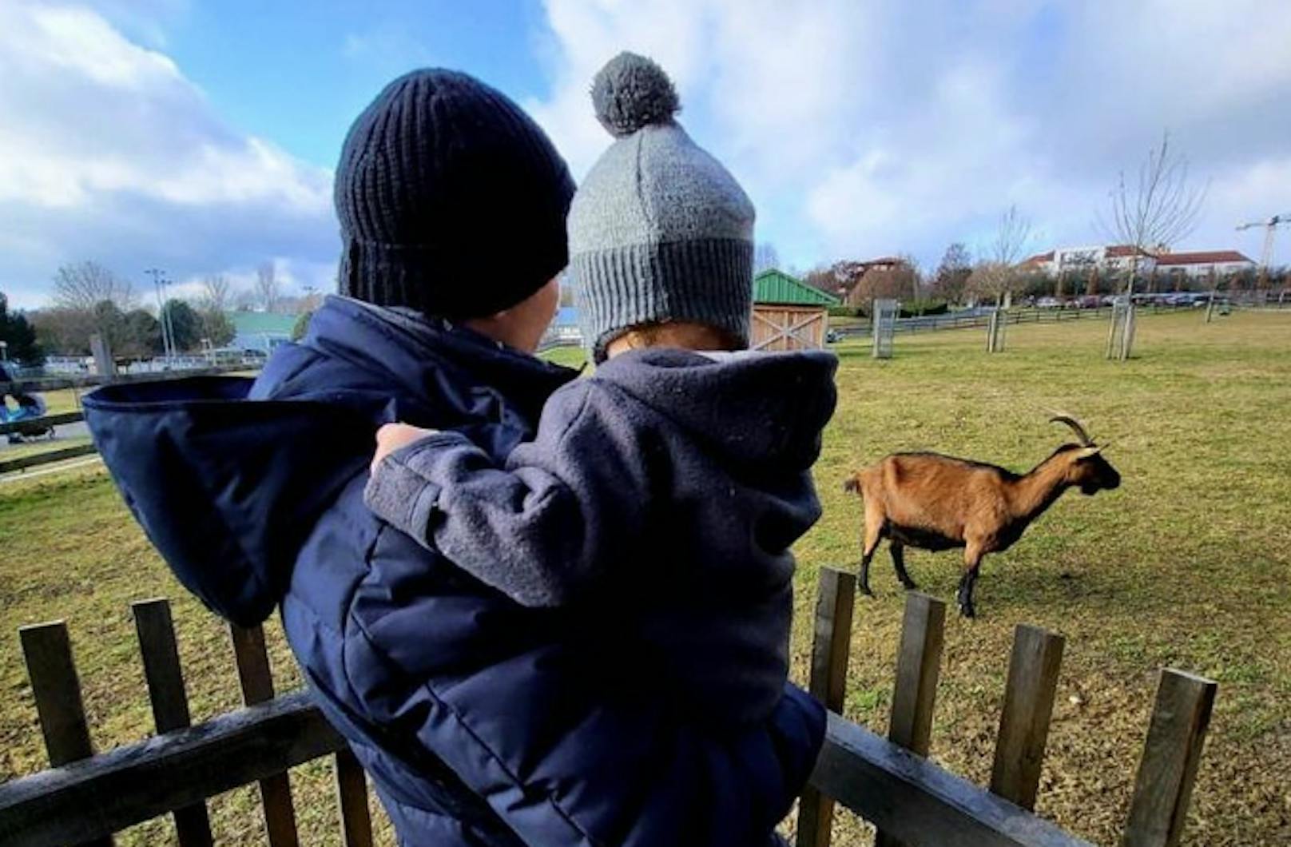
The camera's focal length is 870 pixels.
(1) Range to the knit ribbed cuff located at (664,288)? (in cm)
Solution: 80.2 centimetres.
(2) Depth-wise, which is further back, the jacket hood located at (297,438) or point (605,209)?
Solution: Point (605,209).
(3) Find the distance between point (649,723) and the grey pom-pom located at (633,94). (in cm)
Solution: 60.5 centimetres.
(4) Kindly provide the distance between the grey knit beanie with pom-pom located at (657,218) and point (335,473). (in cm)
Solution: 36.2 centimetres.
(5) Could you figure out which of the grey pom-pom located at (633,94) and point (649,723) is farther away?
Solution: The grey pom-pom located at (633,94).
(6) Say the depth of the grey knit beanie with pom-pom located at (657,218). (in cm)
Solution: 79.9 centimetres.
